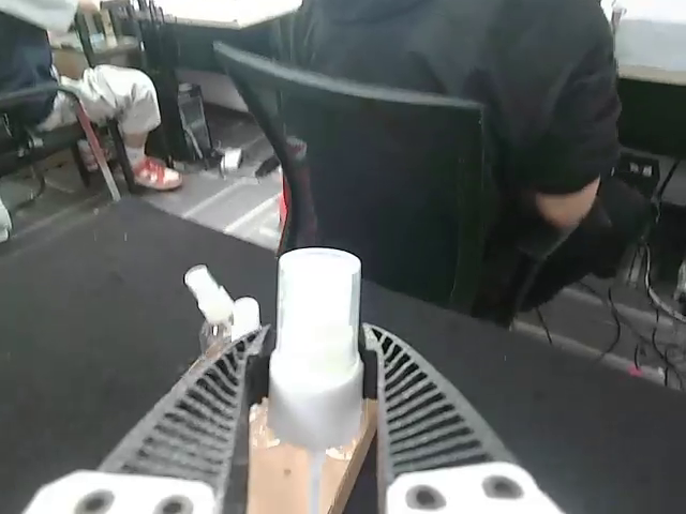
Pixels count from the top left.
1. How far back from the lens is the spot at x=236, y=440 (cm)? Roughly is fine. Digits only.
9
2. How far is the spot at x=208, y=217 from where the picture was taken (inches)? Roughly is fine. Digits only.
85
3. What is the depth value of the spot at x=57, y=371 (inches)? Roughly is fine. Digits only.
18
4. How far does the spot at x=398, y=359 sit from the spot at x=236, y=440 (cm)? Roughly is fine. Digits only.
4
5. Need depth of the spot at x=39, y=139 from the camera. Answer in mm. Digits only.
1882
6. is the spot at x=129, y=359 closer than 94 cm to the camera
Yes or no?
Yes.
